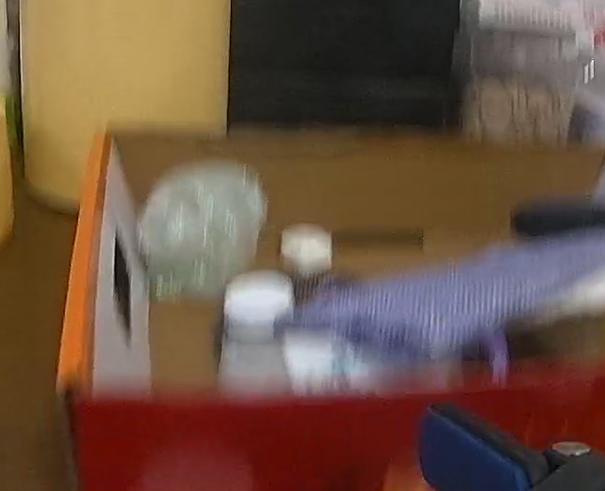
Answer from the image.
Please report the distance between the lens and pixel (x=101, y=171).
About 30.8 cm
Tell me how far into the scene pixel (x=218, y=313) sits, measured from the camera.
About 33.1 cm
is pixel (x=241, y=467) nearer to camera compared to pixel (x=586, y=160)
Yes
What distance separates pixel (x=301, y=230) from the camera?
About 41.1 cm
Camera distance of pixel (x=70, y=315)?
About 19.2 cm
